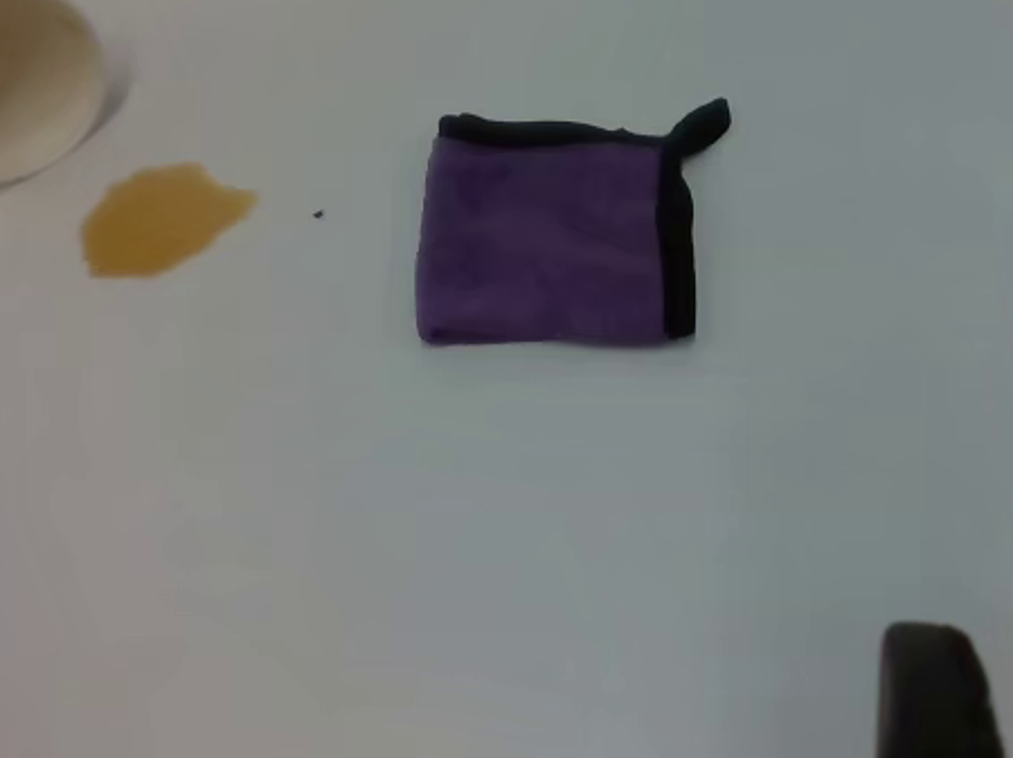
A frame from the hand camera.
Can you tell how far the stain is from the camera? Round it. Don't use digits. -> twenty-three inches
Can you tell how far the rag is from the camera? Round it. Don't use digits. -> twenty-two inches
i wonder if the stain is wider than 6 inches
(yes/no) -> no
